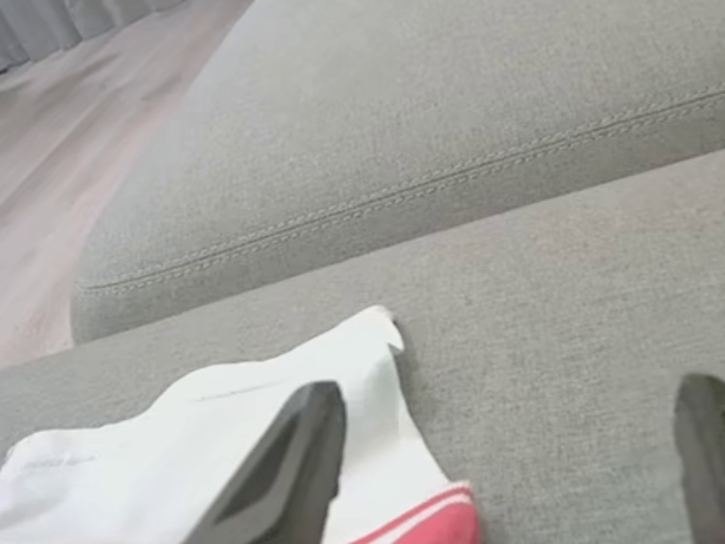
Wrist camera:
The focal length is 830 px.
Input: What distance is the spot at pixel <181, 410> from the camera at?
(a) 0.392 m (b) 0.264 m
Output: (b) 0.264 m
Input: I wonder if the spot at pixel <121, 71> is further away from the camera than the spot at pixel <131, 218>.
(a) No (b) Yes
Output: (b) Yes
Input: How far into the scene is the spot at pixel <7, 138>, counting from the camera?
(a) 1.830 m (b) 0.801 m (c) 1.210 m (d) 2.766 m
Output: (d) 2.766 m
Input: How far does the spot at pixel <509, 126> lie from the point of view of this shot?
(a) 0.253 m (b) 0.473 m
Output: (b) 0.473 m
Input: Of the spot at pixel <139, 347> and the spot at pixel <476, 41>, which sits deeper in the scene?
(a) the spot at pixel <139, 347> (b) the spot at pixel <476, 41>
Output: (b) the spot at pixel <476, 41>
Input: Work out how far the spot at pixel <7, 138> is from the spot at pixel <509, 126>.
(a) 11.955 m (b) 4.308 m (c) 2.586 m (d) 7.176 m
Output: (c) 2.586 m
